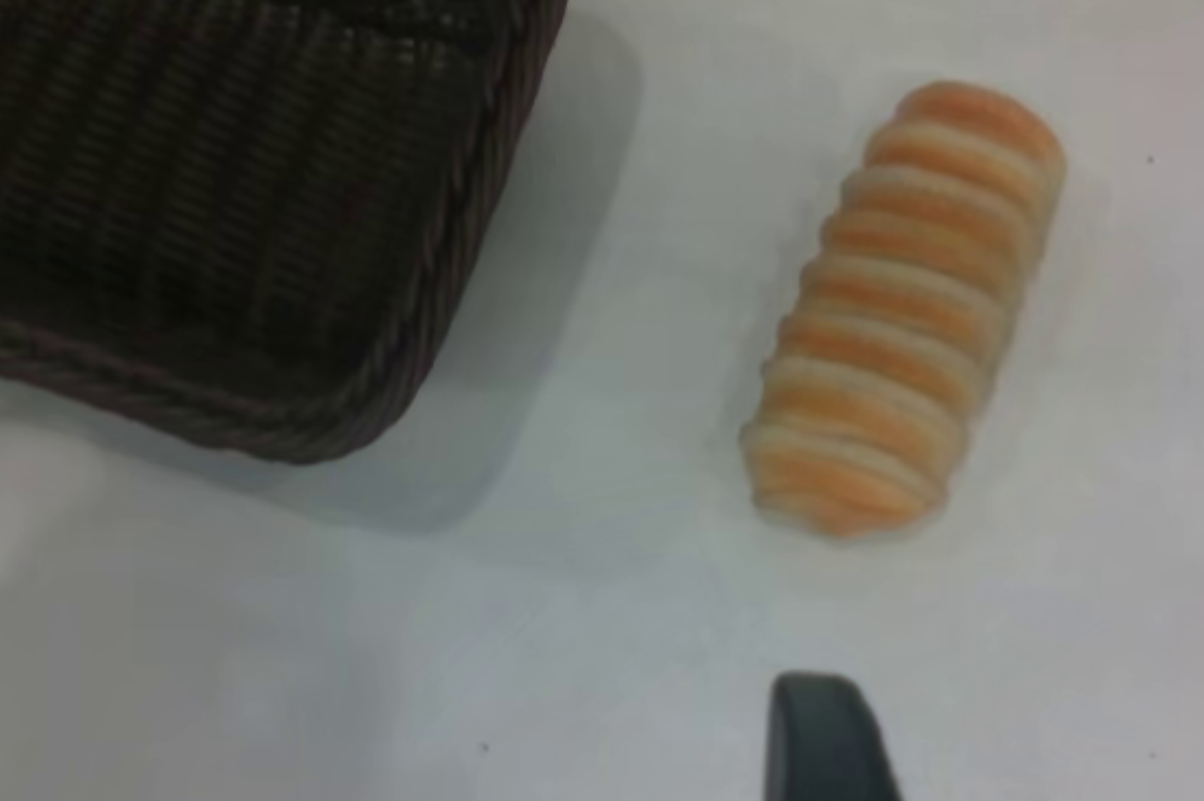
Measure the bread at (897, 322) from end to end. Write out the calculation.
Real size ≈ 14.0 cm
Endpoints: (819, 529), (987, 90)
Size in pixels = √((987 - 819)² + (529 - 90)²) = 470 px
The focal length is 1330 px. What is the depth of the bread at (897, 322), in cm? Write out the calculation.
Depth = focal length · real size / size in pixels = 1330 · 14.0 / 470 = 39.6 cm
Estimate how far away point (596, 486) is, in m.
0.426
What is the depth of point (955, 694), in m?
0.388
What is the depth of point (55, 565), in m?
0.453
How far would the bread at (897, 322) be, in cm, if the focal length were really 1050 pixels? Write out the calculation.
Depth = focal length · real size / size in pixels = 1050 · 14.0 / 470 = 31.3 cm
